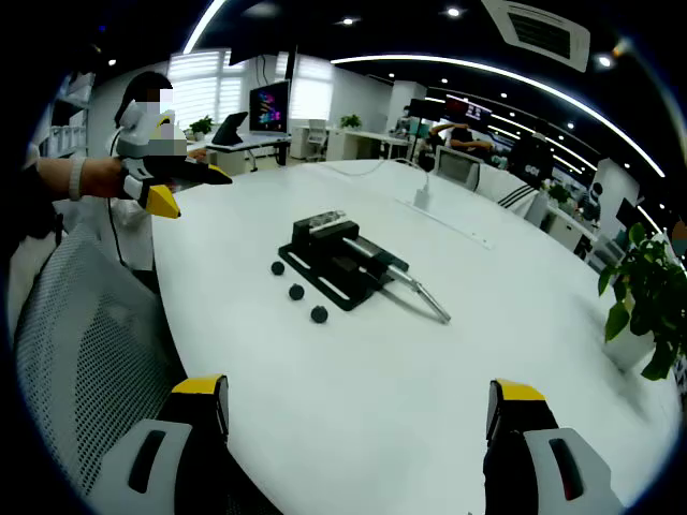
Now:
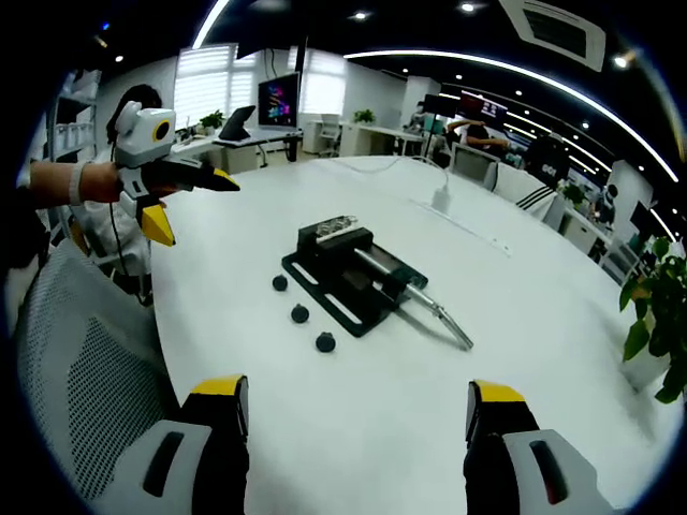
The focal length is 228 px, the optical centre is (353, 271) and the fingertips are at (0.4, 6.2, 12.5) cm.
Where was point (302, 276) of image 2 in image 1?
[297, 262]
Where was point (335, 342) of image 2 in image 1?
[327, 314]
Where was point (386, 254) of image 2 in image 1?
[371, 244]
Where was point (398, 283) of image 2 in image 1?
[381, 265]
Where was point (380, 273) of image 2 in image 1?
[365, 257]
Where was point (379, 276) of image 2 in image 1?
[364, 260]
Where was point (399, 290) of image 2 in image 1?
[382, 270]
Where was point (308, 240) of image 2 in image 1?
[302, 232]
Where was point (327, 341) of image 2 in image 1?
[320, 312]
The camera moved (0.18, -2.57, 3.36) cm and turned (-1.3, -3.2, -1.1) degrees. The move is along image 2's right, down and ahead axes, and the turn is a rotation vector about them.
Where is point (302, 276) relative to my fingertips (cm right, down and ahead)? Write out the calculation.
In image 1: (297, 262)
Lens distortion: small
Without the rotation = (297, 262) rotated by (1.3, 3.2, 1.1) degrees = (311, 256)
Disparity in y = 256 - 276 = -20 px
Pixels from centre = 256 - 271 = -15 px
Depth = (focal length · move down - pixels from centre · move ahead) / disparity = (228 · (-2.57) - (-15) · 3.36) / (-20) = (-585.96 - (-50.4)) / (-20) = -535.56 / (-20) = 26.8 cm
Right of the camera = (x - centre x) · depth / focal length = (302 - 353) · 26.8 / 228 = -6.0 cm
Down from the camera = (y - centre y) · depth / focal length = (276 - 271) · 26.8 / 228 = 0.6 cm
Offset = (right, down, depth) - fingertips = (-6.0, 0.6, 26.8) - (0.4, 6.2, 12.5) = (-6.4, -5.6, 14.3) cm
Between the fingers? no
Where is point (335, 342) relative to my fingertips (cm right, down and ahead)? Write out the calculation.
In image 1: (327, 314)
Lens distortion: small
Without the rotation = (327, 314) rotated by (1.3, 3.2, 1.1) degrees = (339, 308)
Disparity in y = 308 - 342 = -34 px
Pixels from centre = 308 - 271 = 37 px
Depth = (focal length · move down - pixels from centre · move ahead) / disparity = (228 · (-2.57) - 37 · 3.36) / (-34) = (-585.96 - 124.32) / (-34) = -710.28 / (-34) = 20.9 cm
Right of the camera ≈ -1.7 cm
Down from the camera ≈ 6.7 cm
Offset = (right, down, depth) - fingertips = (-1.7, 6.7, 20.9) - (0.4, 6.2, 12.5) = (-2.1, 0.5, 8.4) cm
Between the fingers? no
